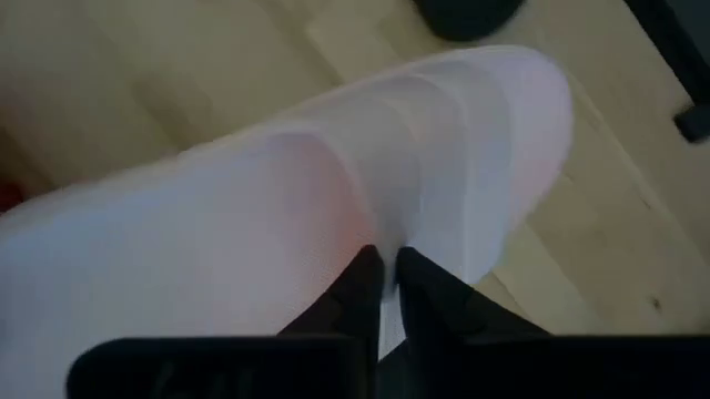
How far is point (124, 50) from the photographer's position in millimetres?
296

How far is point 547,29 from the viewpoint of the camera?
272 mm

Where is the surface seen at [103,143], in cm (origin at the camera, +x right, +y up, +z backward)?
(-22.1, 5.2, -31.0)

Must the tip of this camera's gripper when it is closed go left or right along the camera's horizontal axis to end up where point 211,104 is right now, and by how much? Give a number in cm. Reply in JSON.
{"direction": "left", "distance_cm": 13.2}

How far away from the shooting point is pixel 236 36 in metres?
0.29

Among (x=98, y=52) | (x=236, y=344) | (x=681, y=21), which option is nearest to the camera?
(x=236, y=344)

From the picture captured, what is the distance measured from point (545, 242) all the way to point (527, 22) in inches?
6.89

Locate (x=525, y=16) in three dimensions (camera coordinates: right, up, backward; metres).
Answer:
(0.128, 0.143, -0.272)

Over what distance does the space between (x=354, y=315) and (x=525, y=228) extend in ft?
0.90

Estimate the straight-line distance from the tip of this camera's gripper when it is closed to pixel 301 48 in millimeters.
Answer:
234

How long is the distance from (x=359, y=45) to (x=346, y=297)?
0.840 feet

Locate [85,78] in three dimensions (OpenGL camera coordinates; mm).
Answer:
(-231, 106, -302)

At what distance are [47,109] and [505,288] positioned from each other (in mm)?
426

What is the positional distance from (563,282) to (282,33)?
31.0 centimetres

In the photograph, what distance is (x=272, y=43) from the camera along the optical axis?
0.942 feet

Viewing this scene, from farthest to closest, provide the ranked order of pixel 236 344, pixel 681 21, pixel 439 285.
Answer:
pixel 681 21, pixel 439 285, pixel 236 344

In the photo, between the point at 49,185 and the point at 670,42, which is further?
the point at 49,185

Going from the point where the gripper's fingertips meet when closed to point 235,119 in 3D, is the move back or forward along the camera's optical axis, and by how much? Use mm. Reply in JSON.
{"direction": "forward", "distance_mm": 189}

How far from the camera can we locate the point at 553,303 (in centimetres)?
30.7

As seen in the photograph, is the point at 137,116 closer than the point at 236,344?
No

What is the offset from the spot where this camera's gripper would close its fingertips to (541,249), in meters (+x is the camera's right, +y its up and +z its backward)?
(0.145, -0.020, -0.190)

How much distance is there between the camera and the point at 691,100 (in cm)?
27.4

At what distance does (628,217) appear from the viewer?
0.29 m

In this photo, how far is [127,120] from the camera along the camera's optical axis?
30.5 cm

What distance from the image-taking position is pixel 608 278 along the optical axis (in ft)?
0.98

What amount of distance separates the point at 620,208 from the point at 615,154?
45 mm
